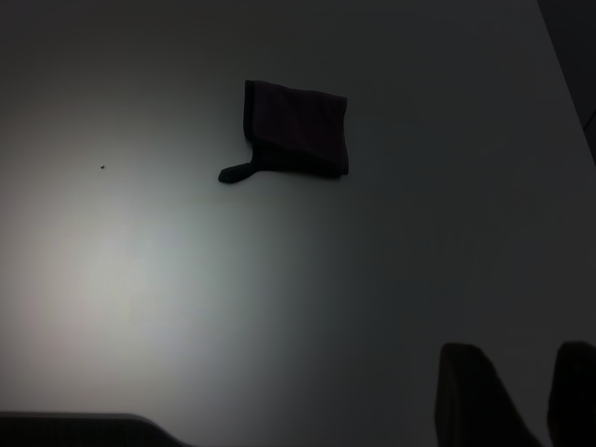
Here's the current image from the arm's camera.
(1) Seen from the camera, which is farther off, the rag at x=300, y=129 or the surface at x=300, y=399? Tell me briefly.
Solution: That would be the rag at x=300, y=129.
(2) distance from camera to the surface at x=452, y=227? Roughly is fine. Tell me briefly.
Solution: It's 559 mm away.
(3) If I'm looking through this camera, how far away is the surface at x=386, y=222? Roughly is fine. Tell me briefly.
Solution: It's 559 mm away.
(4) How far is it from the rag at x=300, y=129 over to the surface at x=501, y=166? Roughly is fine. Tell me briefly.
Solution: approx 216 mm
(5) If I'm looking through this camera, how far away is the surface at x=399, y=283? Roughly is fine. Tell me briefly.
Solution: I'd estimate 524 mm.
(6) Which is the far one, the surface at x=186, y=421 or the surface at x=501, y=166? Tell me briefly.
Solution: Probably the surface at x=501, y=166.
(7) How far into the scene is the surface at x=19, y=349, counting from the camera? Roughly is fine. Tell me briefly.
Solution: The depth is 474 mm.
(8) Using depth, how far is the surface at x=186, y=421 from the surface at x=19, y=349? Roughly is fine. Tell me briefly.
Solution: approx 154 mm
